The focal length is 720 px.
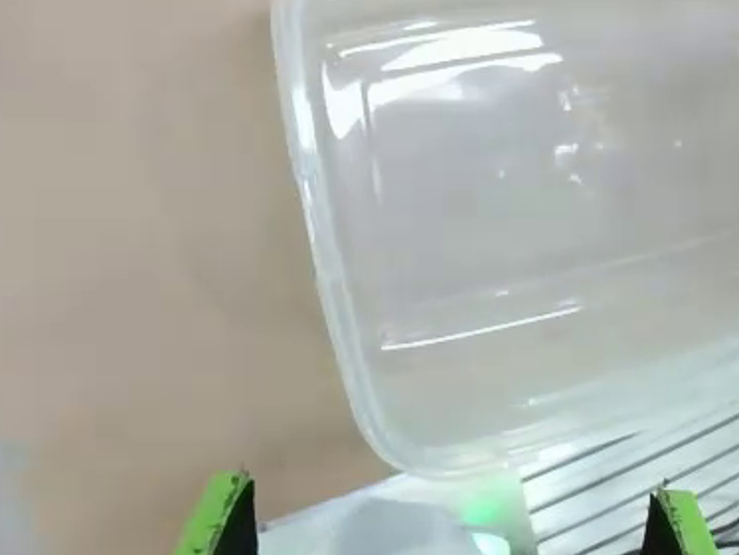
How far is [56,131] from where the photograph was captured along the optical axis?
34.5 centimetres

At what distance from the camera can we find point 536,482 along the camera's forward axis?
586 mm

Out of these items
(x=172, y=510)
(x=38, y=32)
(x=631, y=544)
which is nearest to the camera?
(x=38, y=32)

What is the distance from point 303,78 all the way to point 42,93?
0.452 ft

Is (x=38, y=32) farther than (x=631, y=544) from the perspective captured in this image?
No

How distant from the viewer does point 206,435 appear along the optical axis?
37.7cm

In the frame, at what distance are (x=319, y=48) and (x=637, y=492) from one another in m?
0.49

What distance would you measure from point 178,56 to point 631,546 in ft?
1.85

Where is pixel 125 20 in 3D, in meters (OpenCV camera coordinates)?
(-0.129, -0.136, 0.348)

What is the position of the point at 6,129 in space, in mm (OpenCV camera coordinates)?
(-190, -79, 339)

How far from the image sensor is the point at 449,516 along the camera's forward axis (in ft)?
1.70

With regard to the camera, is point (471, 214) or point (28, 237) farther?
point (471, 214)

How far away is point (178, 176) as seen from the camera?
36.2 cm

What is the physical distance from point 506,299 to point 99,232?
9.00 inches

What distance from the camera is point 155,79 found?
35.4 cm

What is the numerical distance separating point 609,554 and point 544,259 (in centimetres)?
35.0

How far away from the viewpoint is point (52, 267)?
35.1 cm

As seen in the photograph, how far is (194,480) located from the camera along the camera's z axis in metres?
0.38

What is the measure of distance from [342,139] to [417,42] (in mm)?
68

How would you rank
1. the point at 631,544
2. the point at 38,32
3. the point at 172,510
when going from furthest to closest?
the point at 631,544 → the point at 172,510 → the point at 38,32

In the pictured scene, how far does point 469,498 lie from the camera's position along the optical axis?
22.07 inches

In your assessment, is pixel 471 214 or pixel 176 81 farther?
pixel 471 214

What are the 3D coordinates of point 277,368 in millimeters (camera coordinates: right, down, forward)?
(-50, 49, 384)
